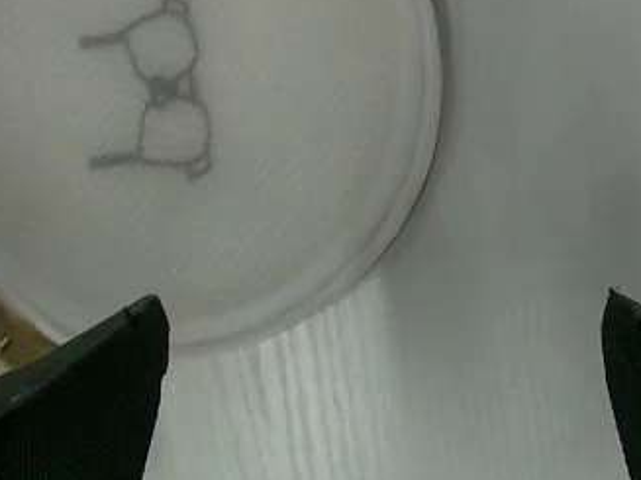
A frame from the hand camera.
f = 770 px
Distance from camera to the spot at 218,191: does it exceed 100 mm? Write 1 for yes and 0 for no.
1
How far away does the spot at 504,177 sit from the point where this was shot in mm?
208
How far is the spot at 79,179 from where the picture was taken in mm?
242
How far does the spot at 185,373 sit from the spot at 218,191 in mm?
57
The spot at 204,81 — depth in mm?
231
